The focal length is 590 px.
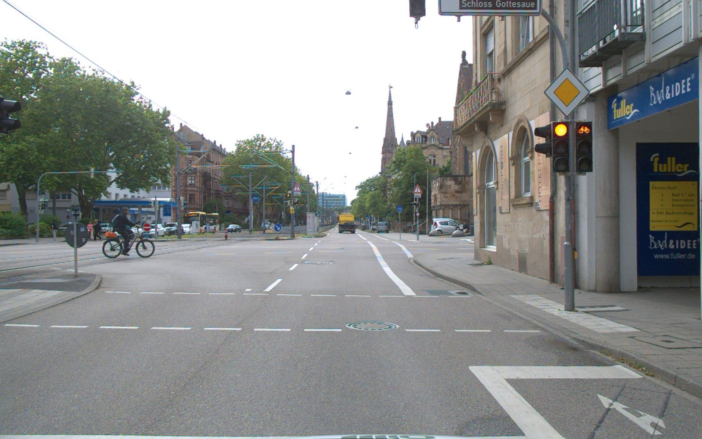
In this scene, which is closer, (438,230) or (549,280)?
(549,280)

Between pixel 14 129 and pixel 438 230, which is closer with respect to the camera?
pixel 14 129

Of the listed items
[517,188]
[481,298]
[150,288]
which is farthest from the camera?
[517,188]

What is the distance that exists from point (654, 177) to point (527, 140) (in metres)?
4.64

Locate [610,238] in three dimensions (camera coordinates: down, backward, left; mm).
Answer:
(448, -12104, -5203)

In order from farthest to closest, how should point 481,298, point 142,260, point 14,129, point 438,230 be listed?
1. point 438,230
2. point 142,260
3. point 481,298
4. point 14,129

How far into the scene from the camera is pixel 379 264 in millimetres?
22089

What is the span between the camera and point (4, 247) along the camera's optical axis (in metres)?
43.2

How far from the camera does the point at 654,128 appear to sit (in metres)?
12.3

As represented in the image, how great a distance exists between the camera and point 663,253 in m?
12.4

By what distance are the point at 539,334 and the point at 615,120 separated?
587 cm

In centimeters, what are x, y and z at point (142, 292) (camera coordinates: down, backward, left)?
(149, -1204, 437)

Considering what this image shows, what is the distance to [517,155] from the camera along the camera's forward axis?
1676 cm

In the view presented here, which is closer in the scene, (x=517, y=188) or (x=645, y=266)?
(x=645, y=266)

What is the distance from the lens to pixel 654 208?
12362 mm

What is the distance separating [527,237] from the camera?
15.7 metres

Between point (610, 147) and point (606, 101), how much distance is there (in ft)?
2.92

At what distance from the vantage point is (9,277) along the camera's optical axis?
50.2 ft

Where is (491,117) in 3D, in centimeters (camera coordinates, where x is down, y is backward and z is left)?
(-284, -1794, -411)

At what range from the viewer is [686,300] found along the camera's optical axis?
1063cm

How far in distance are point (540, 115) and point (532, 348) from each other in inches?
343

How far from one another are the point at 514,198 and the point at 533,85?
3113mm

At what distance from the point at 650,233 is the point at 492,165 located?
874 cm
